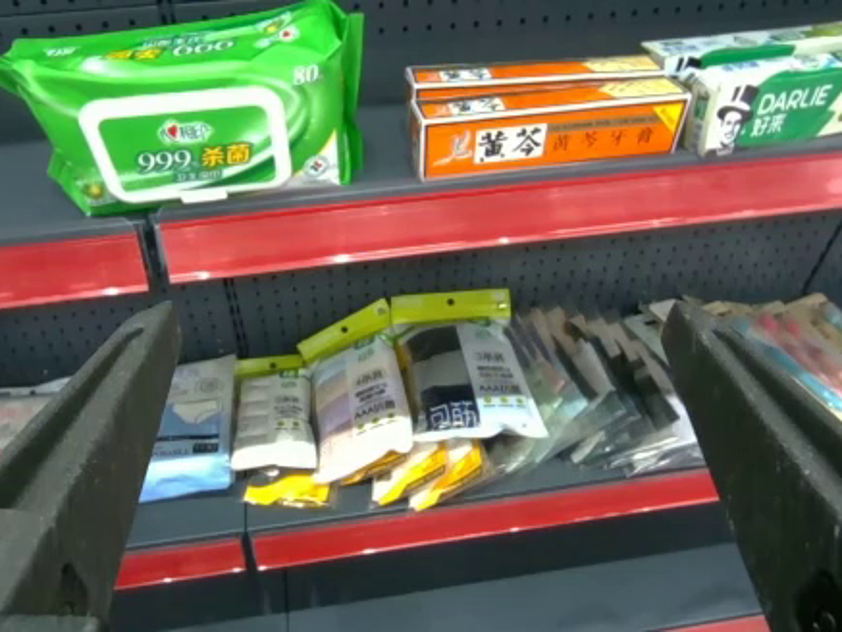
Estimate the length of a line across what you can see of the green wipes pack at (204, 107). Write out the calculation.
Physical span ≈ 18.5 cm
Edge pixels: (45, 129), (356, 88)
Span in pixels = √((356 - 45)² + (129 - 88)²) = 314 px
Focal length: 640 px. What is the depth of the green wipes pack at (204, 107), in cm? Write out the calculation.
Depth = focal length · physical span / span in pixels = 640 · 18.5 / 314 = 37.7 cm
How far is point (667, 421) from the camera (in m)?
0.734
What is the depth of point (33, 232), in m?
0.416
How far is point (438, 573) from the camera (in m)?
1.007
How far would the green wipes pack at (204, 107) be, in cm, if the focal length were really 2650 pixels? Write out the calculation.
Depth = focal length · physical span / span in pixels = 2650 · 18.5 / 314 = 156.1 cm
